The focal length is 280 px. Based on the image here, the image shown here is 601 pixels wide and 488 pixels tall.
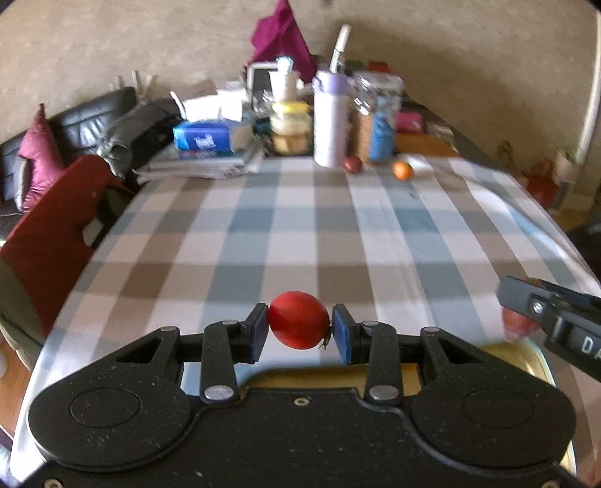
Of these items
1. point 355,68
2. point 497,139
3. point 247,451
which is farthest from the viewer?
point 497,139

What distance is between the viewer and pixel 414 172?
1.731ft

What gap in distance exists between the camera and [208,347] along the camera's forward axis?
3.17 inches

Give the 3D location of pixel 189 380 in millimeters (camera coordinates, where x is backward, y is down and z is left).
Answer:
(-222, 125, 104)

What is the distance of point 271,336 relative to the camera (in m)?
0.27

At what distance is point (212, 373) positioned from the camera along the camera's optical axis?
2.63 inches

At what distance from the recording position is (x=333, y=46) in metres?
1.25

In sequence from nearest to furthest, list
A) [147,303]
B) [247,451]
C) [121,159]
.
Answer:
[247,451] < [147,303] < [121,159]

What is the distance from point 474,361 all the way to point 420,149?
0.63 meters

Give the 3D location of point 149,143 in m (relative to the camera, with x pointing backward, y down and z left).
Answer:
(-0.742, -0.315, 0.478)

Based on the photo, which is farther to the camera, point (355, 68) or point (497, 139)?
point (497, 139)

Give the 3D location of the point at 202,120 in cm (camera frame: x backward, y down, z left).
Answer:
(-57.5, -28.8, 23.2)

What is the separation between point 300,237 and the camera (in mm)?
381

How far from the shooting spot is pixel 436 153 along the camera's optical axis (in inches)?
23.03

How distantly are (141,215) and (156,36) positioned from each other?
4.940 ft

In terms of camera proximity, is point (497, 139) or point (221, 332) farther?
point (497, 139)

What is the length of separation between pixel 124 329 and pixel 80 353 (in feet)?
0.23

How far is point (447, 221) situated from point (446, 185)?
129 millimetres

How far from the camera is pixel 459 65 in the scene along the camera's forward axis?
123.6 cm

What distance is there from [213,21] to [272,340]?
5.473 feet

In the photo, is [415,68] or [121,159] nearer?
[121,159]

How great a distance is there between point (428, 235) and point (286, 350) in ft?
0.87

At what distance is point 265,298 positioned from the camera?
0.999ft
